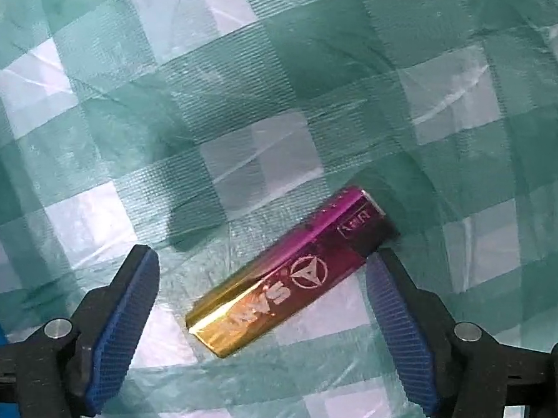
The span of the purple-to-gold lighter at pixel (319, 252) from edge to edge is 2.2 centimeters.
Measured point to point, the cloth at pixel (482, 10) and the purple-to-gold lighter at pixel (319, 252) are 9.8 centimeters apart.
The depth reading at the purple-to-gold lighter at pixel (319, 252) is 11.7 centimeters.
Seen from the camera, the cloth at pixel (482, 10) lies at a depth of 10.9 centimeters.
